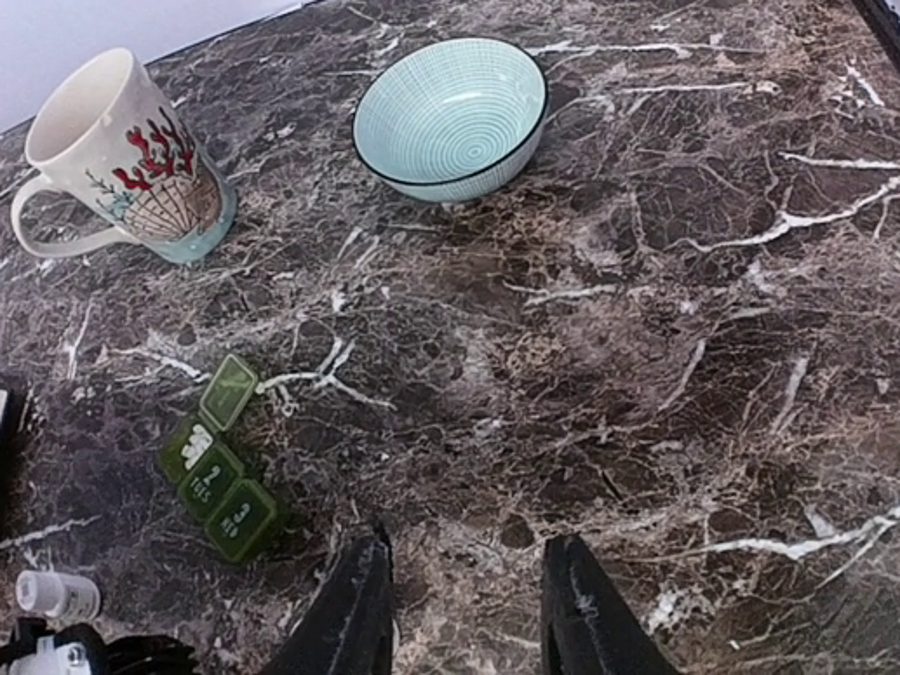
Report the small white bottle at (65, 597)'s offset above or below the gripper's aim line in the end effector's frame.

Down 8.2 in

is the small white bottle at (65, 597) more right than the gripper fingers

No

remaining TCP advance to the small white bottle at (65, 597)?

Around 3.4 in

